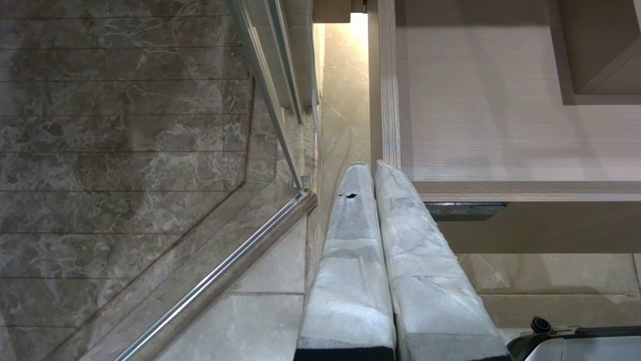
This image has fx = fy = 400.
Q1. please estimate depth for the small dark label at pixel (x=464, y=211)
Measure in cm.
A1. 27.2

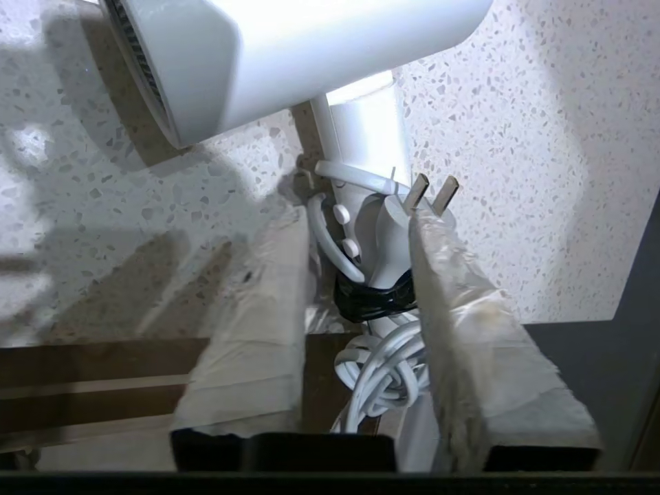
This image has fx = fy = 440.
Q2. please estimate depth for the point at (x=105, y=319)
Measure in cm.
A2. 18.1

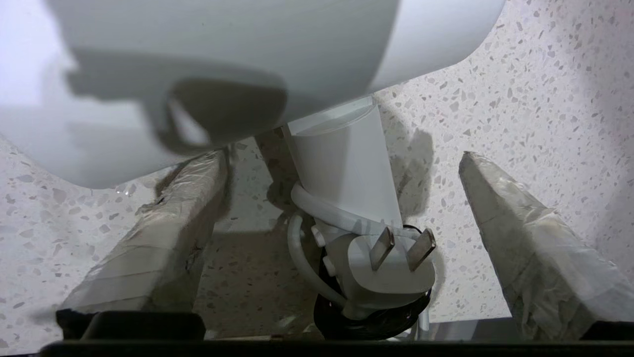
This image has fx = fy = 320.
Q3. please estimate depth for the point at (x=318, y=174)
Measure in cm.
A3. 11.7

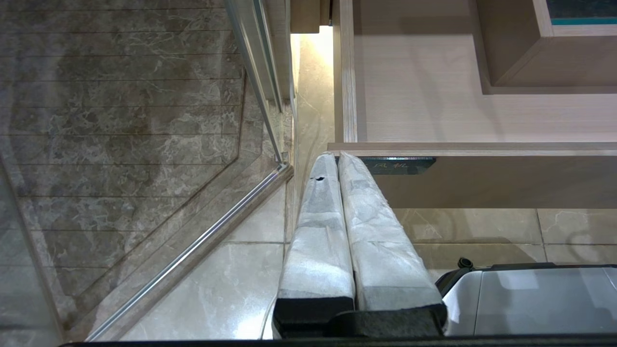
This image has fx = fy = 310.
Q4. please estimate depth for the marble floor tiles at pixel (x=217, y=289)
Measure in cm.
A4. 63.9

